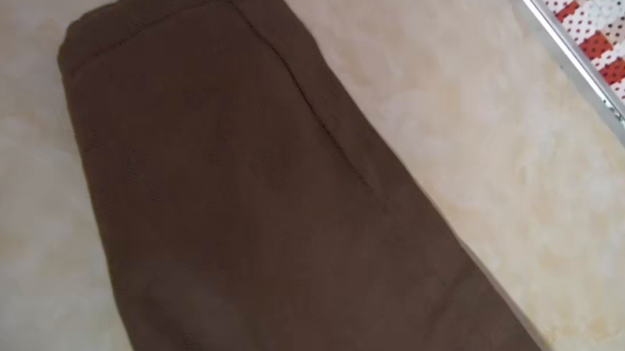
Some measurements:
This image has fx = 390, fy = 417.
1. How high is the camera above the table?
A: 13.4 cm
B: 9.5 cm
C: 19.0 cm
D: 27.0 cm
C
